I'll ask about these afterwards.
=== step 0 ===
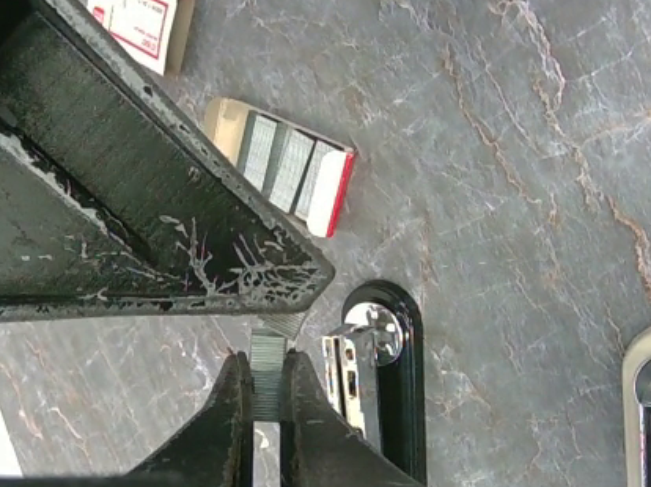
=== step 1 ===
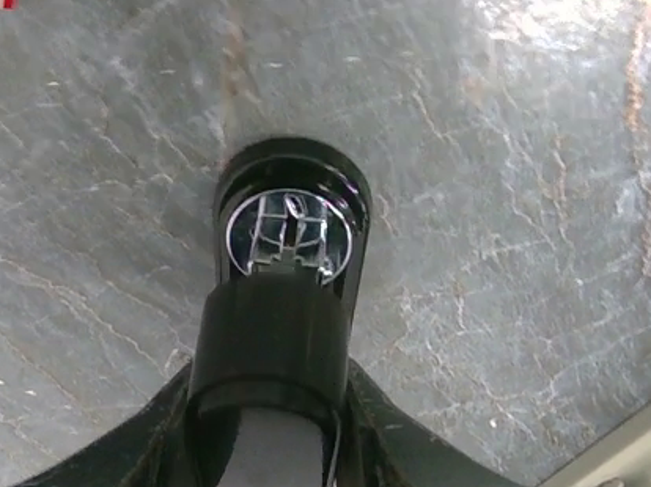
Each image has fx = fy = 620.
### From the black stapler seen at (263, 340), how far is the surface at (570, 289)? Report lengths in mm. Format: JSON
{"result_mm": 89}

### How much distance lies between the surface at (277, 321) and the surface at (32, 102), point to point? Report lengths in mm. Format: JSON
{"result_mm": 75}

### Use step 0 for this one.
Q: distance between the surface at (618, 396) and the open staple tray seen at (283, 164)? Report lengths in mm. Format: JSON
{"result_mm": 161}

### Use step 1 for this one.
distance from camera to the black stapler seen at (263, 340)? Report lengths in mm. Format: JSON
{"result_mm": 109}

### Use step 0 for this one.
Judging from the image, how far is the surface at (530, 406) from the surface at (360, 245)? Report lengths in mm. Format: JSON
{"result_mm": 94}

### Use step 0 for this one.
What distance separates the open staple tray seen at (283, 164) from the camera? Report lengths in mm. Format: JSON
{"result_mm": 276}

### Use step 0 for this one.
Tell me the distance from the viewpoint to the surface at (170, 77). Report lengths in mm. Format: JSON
{"result_mm": 320}

